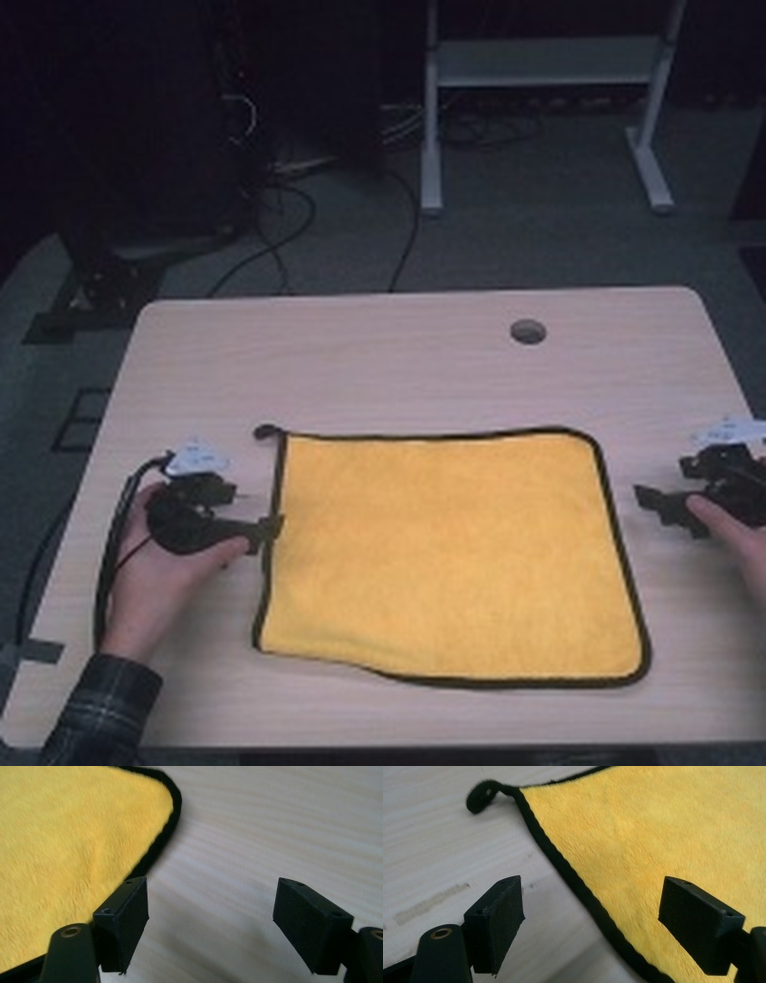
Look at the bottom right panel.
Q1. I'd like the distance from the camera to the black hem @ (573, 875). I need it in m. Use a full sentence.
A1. The black hem @ (573, 875) appears at a camera distance of 0.15 metres.

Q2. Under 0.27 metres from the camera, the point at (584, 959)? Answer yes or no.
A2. yes

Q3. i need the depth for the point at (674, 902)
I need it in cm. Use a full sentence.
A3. Relative to the camera, the point at (674, 902) sits at a depth of 9 centimetres.

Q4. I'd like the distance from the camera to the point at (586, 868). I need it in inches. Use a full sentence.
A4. The point at (586, 868) appears at a camera distance of 6 inches.

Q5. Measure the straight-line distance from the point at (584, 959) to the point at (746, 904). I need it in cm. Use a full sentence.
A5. Measured point to point, the point at (584, 959) and the point at (746, 904) are 14 centimetres apart.

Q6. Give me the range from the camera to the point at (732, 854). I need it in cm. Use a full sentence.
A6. In this image, the depth of the point at (732, 854) is roughly 18 centimetres.

